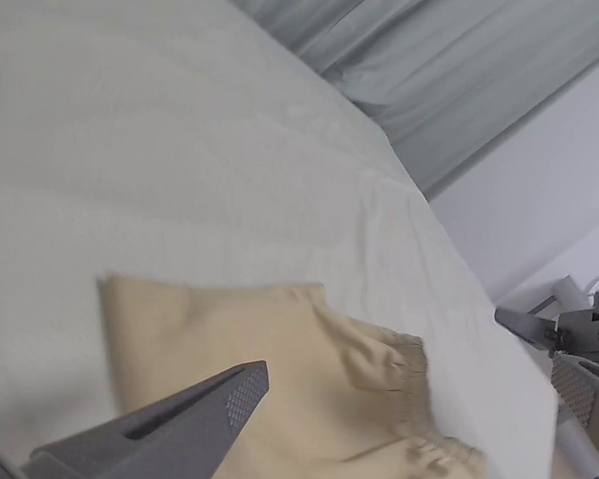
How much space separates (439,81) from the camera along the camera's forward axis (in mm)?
1253

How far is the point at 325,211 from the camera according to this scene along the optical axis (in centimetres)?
47.7

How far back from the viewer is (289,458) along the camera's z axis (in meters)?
0.186

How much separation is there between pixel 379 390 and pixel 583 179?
1982 millimetres

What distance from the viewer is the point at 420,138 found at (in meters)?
1.560

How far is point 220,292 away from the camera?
24.5 cm

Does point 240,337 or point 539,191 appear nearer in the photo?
point 240,337

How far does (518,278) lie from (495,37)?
1.623 metres

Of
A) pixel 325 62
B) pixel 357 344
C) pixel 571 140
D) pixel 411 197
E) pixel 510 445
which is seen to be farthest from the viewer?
pixel 571 140

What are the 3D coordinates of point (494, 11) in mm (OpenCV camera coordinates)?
(795, -1034, 946)

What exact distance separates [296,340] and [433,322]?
31.6 centimetres

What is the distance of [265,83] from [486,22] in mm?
1147

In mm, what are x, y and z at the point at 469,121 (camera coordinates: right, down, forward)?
(962, -698, 1513)

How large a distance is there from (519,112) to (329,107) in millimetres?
1458

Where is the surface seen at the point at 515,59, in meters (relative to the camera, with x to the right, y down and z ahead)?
(1.084, -0.972, 1.174)

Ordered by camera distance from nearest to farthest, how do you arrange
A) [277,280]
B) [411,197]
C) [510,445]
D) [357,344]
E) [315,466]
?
[315,466]
[357,344]
[277,280]
[510,445]
[411,197]

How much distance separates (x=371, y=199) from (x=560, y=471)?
2.381 meters

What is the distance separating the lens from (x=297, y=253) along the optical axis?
0.360 metres

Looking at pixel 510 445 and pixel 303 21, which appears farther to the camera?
pixel 303 21

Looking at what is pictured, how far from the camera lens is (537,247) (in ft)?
4.851

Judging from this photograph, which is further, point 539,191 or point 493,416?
point 539,191

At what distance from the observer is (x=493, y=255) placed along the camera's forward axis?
65.70 inches

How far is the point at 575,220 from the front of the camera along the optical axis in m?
1.328
